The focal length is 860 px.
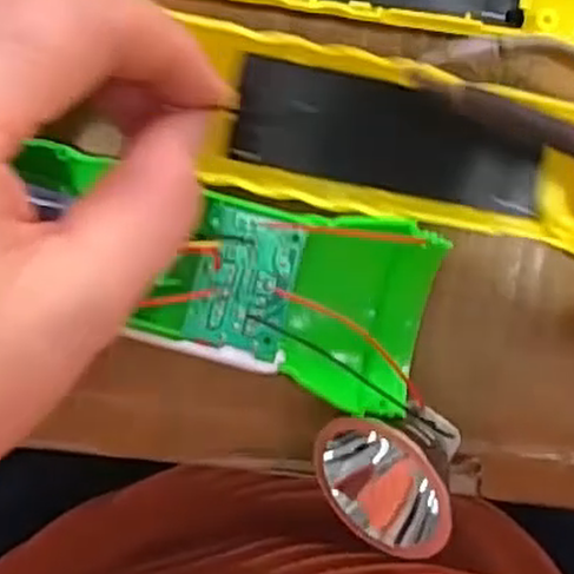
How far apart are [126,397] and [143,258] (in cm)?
8.3

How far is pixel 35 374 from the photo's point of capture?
0.562 ft

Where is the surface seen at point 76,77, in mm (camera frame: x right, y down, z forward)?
(-40, -41, 170)

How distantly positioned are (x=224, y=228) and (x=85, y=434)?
79 millimetres

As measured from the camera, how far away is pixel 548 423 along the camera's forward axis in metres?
0.259

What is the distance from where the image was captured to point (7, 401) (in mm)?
169

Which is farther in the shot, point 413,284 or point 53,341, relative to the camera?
point 413,284

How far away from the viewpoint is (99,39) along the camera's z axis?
173 millimetres

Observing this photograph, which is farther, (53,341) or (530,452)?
(530,452)

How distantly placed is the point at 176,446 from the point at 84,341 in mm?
94

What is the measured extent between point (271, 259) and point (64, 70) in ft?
0.262

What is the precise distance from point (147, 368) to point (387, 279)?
0.245 feet

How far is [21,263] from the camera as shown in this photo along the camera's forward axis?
6.42 inches

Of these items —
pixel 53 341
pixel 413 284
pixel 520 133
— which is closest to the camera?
pixel 53 341

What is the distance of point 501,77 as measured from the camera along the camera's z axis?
0.248 metres

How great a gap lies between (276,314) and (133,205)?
0.057 meters

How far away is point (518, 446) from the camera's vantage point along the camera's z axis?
261 millimetres

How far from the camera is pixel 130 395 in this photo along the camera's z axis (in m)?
0.261

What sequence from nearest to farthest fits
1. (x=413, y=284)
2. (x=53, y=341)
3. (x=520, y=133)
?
(x=53, y=341) < (x=520, y=133) < (x=413, y=284)

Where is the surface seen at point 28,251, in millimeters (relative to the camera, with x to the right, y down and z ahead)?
(-47, -7, 165)

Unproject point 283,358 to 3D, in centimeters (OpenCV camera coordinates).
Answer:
(0.0, 1.9, 23.0)

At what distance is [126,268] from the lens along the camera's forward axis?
18.4cm
